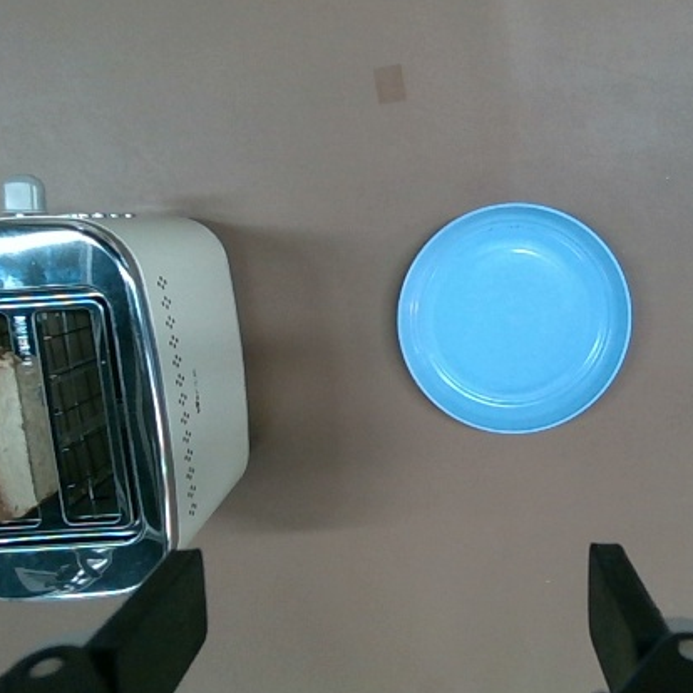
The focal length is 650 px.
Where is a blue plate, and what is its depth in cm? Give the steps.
Position in the image: (513, 297)
Endpoints: (399, 318), (630, 318)
Apparent size = 630 - 399 = 231 px
Physical size ~ 19.9 cm
Depth = focal length * physical size / apparent size = 650 * 19.9 / 231 = 56.0 cm
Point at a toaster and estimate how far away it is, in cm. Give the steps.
Position in the image: (114, 305)
Endpoints: (57, 216), (104, 594)
Apparent size = sqrt((104 - 57)**2 + (594 - 216)**2) = 381 px
Physical size ~ 25.2 cm
Depth = focal length * physical size / apparent size = 650 * 25.2 / 381 = 43.0 cm
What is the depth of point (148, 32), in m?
0.54
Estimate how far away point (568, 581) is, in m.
0.62
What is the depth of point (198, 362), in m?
0.47
